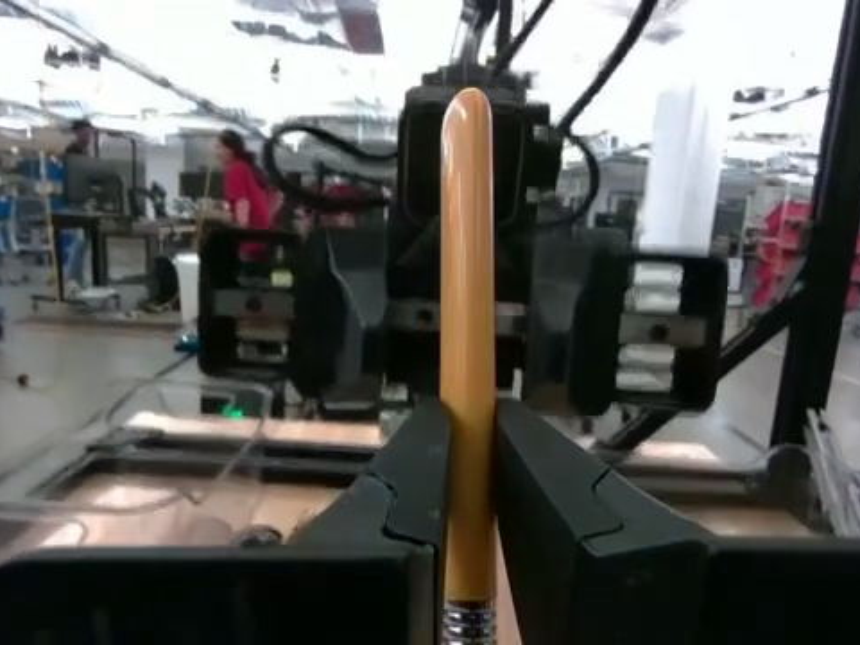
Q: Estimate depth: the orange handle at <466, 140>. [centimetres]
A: It's roughly 11.1 centimetres from the lens.
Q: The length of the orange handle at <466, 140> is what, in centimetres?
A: About 9.3 centimetres.
